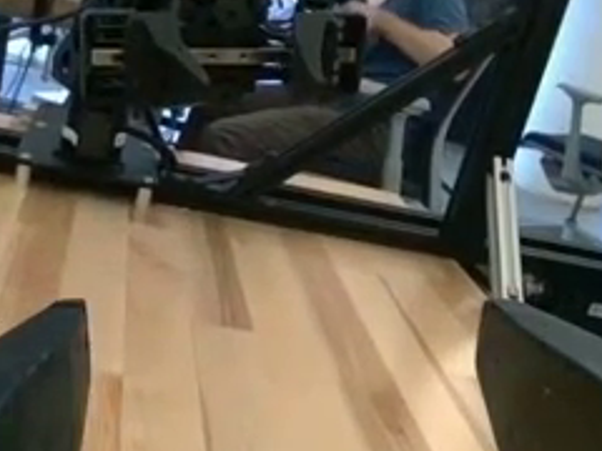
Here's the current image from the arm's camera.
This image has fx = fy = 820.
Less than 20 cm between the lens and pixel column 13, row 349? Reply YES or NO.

YES

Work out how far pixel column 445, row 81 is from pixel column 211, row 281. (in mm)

291

